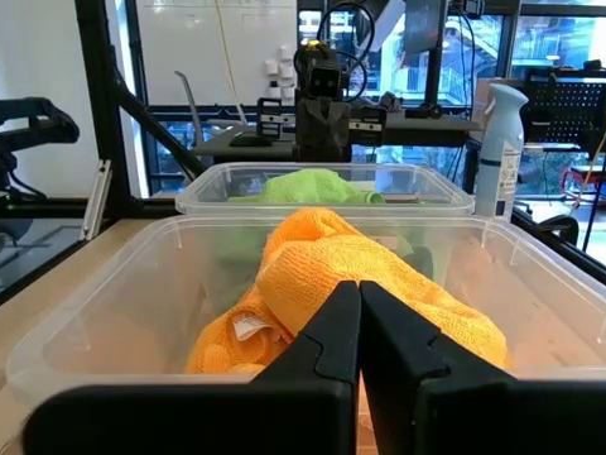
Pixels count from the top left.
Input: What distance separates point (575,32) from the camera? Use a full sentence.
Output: Measured from the camera, point (575,32) is 3324 millimeters away.
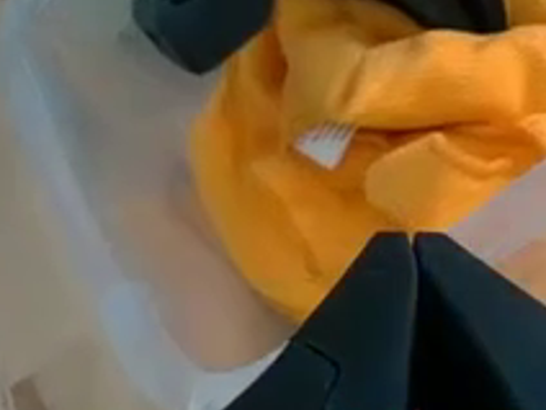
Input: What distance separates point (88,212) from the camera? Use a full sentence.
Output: Measured from the camera, point (88,212) is 243 millimeters away.
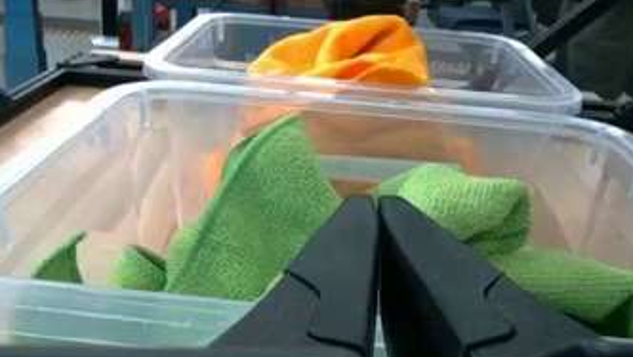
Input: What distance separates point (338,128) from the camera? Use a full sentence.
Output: Measured from the camera, point (338,128) is 300 millimeters away.
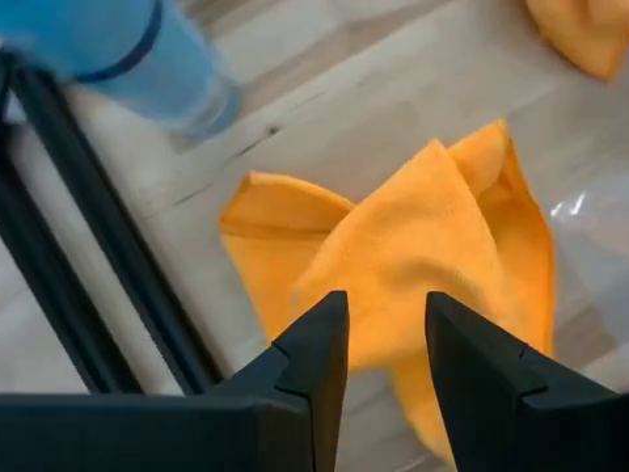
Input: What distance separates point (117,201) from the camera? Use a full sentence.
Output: Measured from the camera, point (117,201) is 303 millimeters away.
